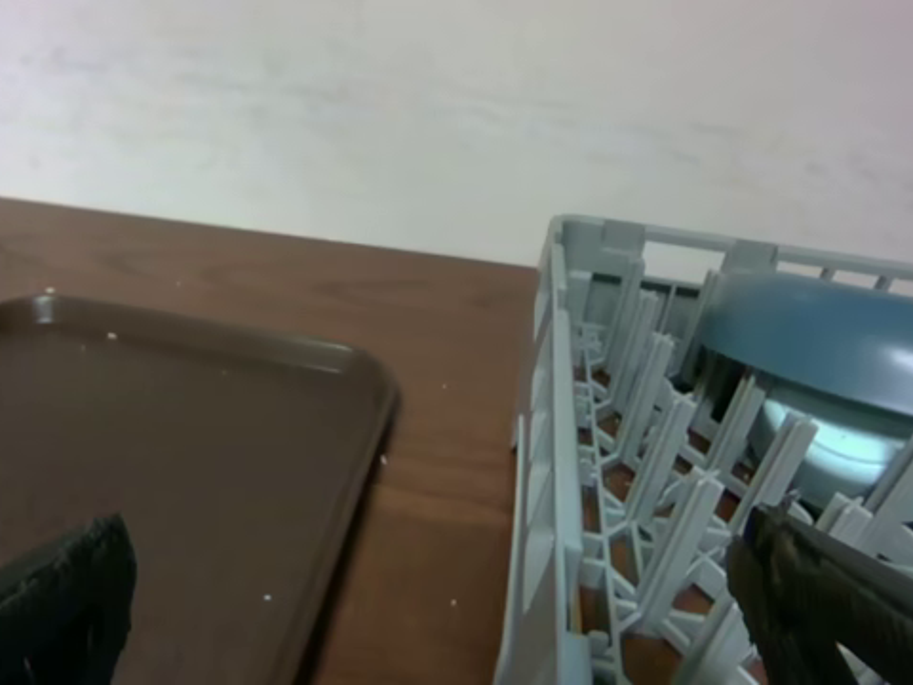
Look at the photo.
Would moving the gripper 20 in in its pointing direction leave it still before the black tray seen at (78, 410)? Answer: no
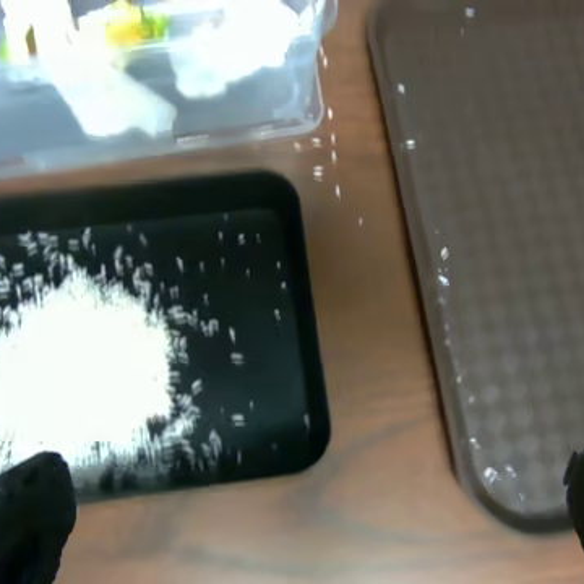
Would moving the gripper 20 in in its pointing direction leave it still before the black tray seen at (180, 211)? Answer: no
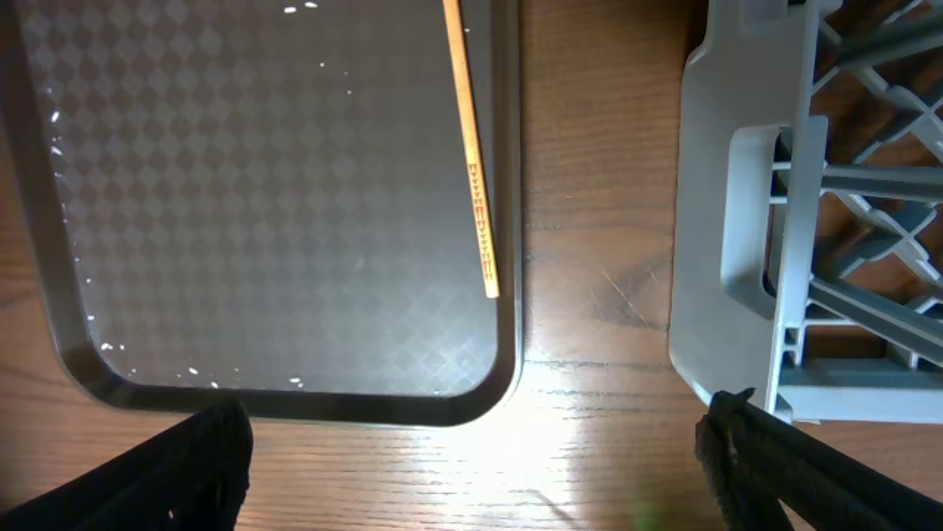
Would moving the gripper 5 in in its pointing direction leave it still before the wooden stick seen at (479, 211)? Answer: yes
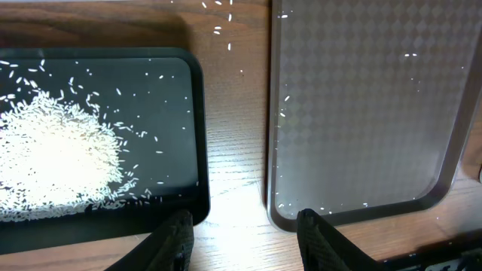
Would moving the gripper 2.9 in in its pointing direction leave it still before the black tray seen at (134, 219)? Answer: yes
